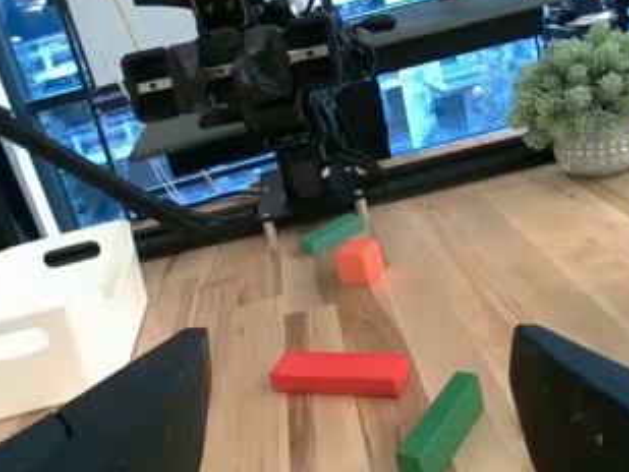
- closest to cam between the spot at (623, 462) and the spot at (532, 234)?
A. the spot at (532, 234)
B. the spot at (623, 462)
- B
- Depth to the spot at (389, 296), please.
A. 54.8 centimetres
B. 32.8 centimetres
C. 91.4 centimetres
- A
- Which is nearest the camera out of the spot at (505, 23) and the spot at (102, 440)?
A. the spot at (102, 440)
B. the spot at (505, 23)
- A
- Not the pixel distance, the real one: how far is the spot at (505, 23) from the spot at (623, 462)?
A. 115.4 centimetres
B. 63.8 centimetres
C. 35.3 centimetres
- A
